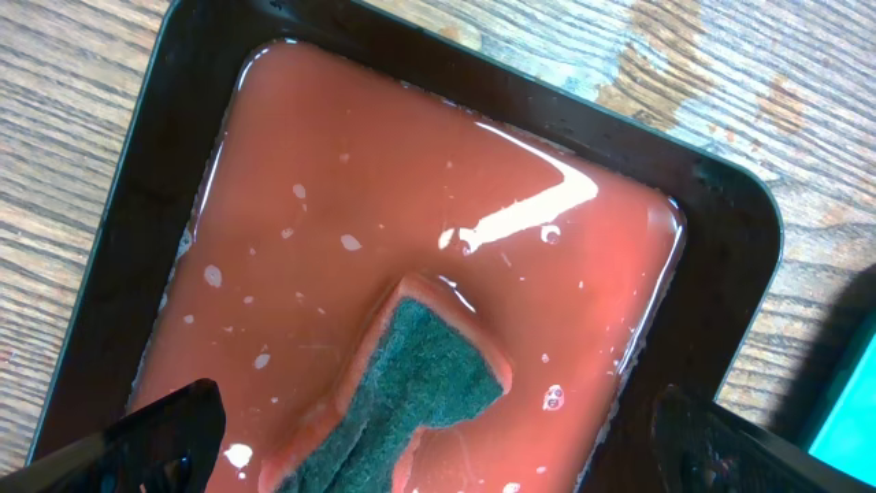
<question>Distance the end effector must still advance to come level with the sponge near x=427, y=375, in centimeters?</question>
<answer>3.8 centimeters along the approach axis.</answer>
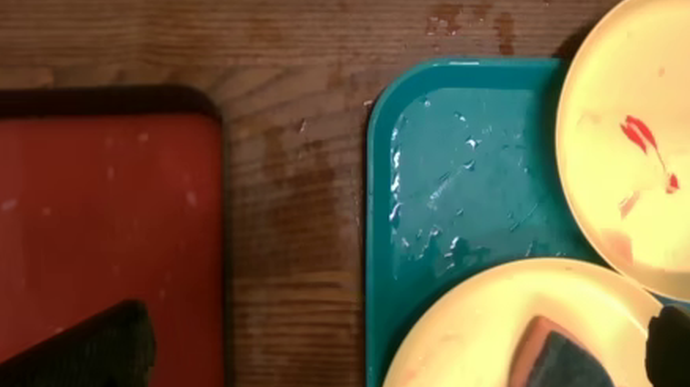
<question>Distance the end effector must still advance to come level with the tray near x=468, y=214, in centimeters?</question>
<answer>18.0 centimeters along the approach axis.</answer>
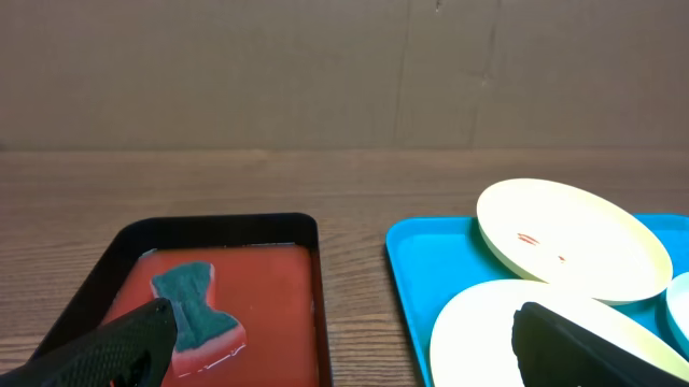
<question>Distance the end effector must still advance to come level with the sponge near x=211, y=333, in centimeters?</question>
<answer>10.9 centimeters along the approach axis.</answer>
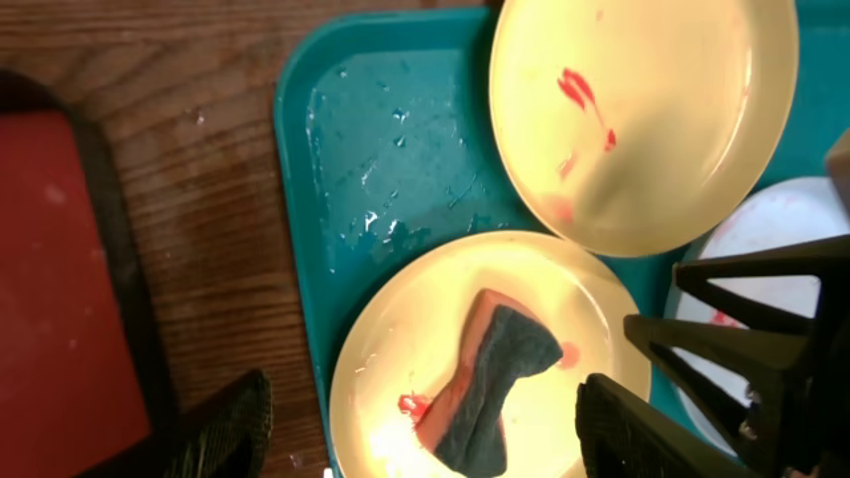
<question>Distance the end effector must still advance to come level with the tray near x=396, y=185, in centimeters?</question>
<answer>15.1 centimeters along the approach axis.</answer>
